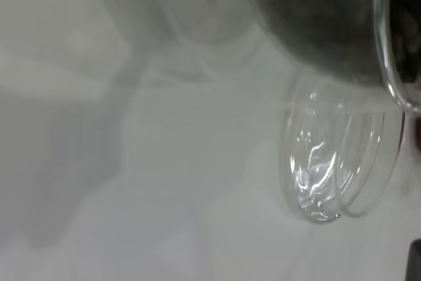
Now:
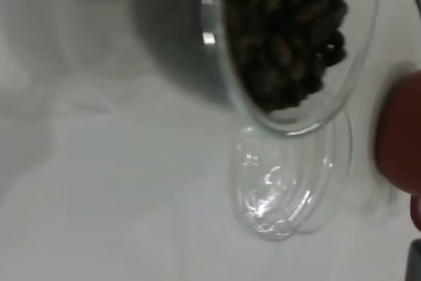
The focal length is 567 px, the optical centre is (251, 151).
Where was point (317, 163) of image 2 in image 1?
[363, 137]
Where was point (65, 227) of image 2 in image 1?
[120, 204]
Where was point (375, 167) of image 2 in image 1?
[416, 145]
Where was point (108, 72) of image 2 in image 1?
[169, 29]
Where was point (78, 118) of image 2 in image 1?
[137, 81]
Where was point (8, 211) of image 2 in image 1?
[63, 186]
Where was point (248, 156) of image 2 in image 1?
[300, 130]
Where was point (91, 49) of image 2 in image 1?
[153, 2]
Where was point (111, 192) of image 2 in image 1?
[168, 165]
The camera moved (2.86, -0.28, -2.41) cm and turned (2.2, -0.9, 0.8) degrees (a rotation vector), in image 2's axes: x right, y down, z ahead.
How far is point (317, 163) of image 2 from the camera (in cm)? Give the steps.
Same point in image 1: (363, 137)
Lens distortion: small
Corrected for the turn = (363, 137) rotated by (-2.2, 0.9, -0.8) degrees = (372, 157)
Disparity in x = 372 - 317 = 55 px
Pixels from centre = 372 - 251 = 121 px
Depth = (focal length · move right - pixels from centre · move ahead) / disparity = (567 · 2.86 - 121 · (-2.41)) / 55 = (1621.62 - (-291.61)) / 55 = 1913.23 / 55 = 34.8 cm
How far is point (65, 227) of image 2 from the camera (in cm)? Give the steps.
Same point in image 1: (120, 204)
Lens distortion: small
Corrected for the turn = (120, 204) rotated by (-2.2, 0.9, -0.8) degrees = (130, 228)
Disparity in x = 130 - 65 = 65 px
Pixels from centre = 130 - 251 = -121 px
Depth = (focal length · move right - pixels from centre · move ahead) / disparity = (567 · 2.86 - (-121) · (-2.41)) / 65 = (1621.62 - 291.61) / 65 = 1330.01 / 65 = 20.5 cm
